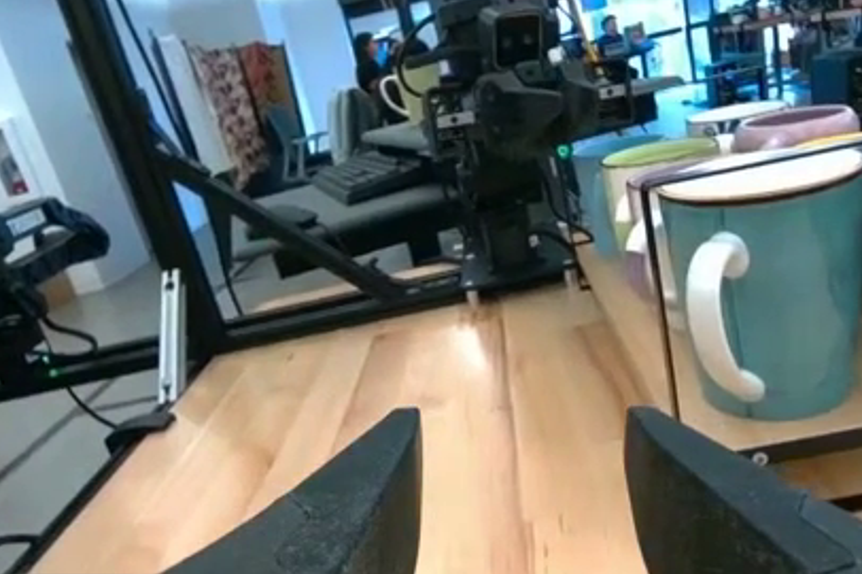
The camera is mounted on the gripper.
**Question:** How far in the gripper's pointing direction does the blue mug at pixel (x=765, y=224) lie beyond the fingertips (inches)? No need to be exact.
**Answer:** That'd be 8 in.

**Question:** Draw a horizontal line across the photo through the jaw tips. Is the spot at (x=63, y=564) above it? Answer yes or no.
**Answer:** No.

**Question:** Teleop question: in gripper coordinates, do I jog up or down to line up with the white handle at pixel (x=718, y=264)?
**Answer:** Shift down.

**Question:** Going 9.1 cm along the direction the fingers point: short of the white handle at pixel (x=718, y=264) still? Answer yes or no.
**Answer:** yes

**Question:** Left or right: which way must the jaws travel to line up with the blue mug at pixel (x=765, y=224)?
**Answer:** Right, I think.

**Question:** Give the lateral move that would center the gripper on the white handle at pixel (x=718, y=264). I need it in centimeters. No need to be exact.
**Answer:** Probably 10 cm right.

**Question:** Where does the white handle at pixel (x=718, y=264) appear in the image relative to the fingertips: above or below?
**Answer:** In the image, the white handle at pixel (x=718, y=264) is above the fingertips.

